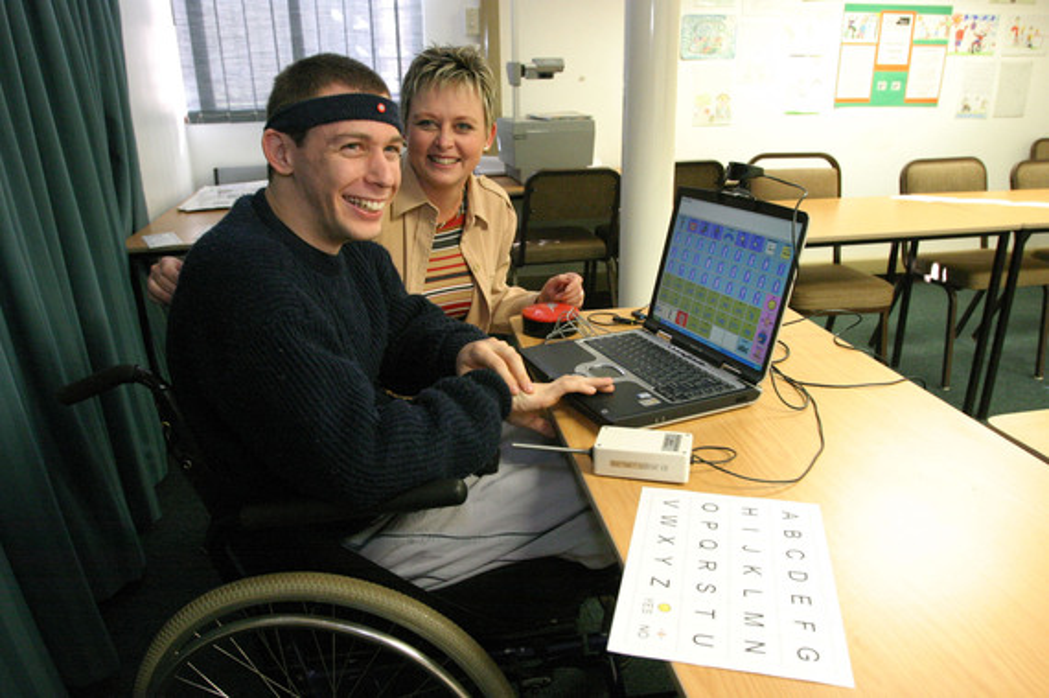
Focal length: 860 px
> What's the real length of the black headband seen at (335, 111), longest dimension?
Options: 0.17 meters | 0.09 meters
0.17 meters
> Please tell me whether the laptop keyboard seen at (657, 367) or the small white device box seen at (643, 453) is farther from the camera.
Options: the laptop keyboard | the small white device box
the laptop keyboard
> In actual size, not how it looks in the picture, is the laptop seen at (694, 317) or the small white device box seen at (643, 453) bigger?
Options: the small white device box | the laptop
the laptop
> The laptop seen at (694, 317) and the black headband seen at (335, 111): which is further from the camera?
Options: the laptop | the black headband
the laptop
